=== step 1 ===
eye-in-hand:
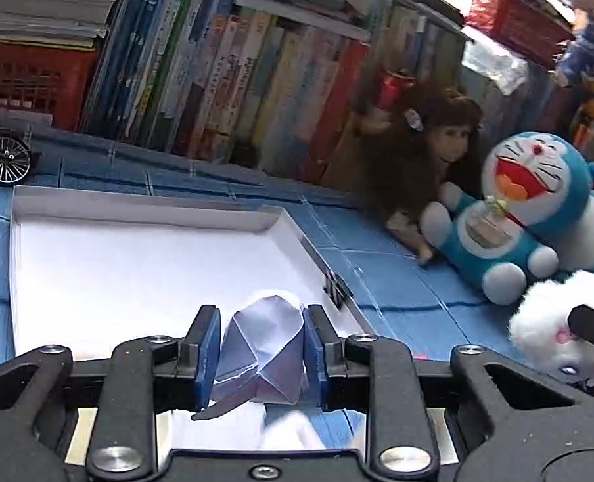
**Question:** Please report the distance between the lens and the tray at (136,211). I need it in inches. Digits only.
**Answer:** 18.6

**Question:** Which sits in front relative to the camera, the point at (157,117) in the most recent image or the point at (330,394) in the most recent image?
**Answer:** point at (330,394) in the most recent image

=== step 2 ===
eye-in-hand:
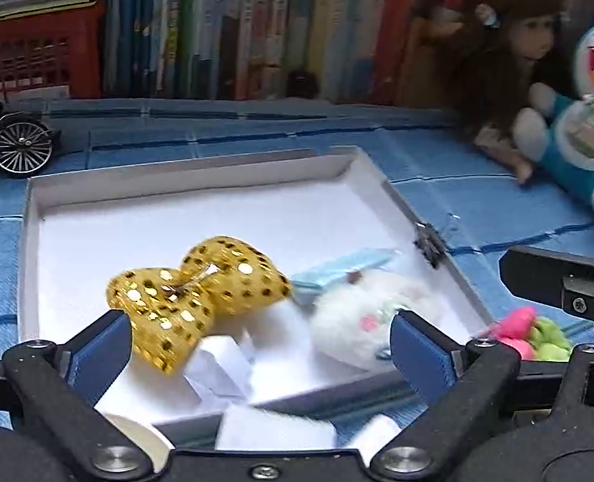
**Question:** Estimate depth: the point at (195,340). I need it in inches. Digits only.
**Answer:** 10.7

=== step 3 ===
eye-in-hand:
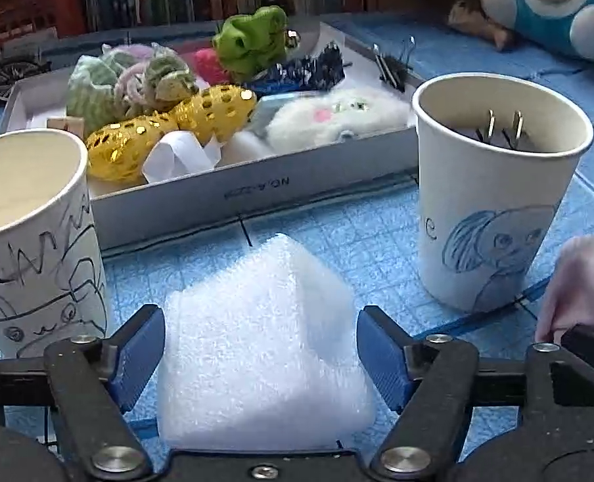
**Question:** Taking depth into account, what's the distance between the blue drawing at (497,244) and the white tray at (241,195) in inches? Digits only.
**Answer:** 5.4

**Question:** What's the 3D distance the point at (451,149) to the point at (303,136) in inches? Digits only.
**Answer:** 4.8

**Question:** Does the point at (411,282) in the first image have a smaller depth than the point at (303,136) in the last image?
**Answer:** no

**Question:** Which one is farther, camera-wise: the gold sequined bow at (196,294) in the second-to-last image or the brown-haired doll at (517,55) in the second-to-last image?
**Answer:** brown-haired doll

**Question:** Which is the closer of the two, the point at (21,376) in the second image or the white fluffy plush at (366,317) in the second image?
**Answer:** point at (21,376) in the second image

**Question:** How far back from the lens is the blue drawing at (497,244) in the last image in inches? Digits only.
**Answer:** 7.4

